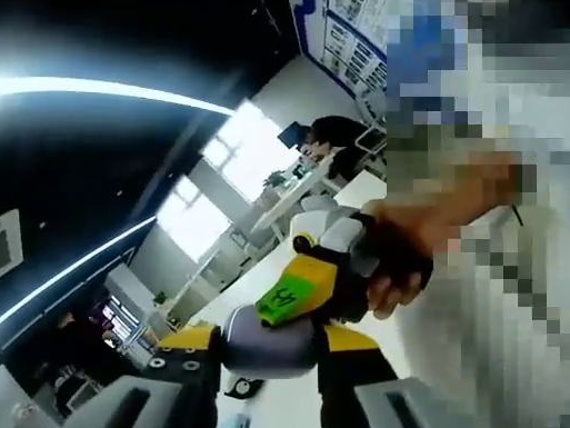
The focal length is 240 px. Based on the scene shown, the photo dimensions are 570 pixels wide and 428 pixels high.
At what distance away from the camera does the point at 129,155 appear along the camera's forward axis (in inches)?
111.50

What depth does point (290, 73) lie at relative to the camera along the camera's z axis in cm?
435.9

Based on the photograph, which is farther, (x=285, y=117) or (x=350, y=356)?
(x=285, y=117)

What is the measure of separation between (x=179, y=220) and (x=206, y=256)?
1142 millimetres

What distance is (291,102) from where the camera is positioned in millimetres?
4540

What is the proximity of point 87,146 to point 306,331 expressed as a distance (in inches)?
118.06

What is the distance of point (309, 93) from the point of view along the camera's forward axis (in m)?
4.435

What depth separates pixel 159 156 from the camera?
3.625 meters

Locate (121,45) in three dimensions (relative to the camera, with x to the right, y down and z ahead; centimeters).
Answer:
(-144.6, -156.6, 131.6)

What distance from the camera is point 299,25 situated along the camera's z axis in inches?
109.62

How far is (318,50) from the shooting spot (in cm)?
328.4

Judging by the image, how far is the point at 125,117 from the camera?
7.172 ft

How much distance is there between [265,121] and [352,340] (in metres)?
5.080

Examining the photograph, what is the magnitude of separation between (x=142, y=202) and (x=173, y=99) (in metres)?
2.786

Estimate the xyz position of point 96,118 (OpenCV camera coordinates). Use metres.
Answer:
(-2.000, -1.048, 1.748)

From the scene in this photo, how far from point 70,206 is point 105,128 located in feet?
4.082

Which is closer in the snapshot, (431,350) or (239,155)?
(431,350)

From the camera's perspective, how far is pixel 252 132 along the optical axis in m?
4.821

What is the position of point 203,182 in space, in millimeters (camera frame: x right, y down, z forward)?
(-1897, -736, 5246)

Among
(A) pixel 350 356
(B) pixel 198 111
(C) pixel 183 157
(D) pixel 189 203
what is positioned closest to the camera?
(A) pixel 350 356

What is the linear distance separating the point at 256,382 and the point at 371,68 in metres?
3.228

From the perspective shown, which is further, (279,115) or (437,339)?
(279,115)

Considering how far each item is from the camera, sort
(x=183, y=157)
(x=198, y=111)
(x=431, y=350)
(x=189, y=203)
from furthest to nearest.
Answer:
(x=189, y=203)
(x=183, y=157)
(x=198, y=111)
(x=431, y=350)
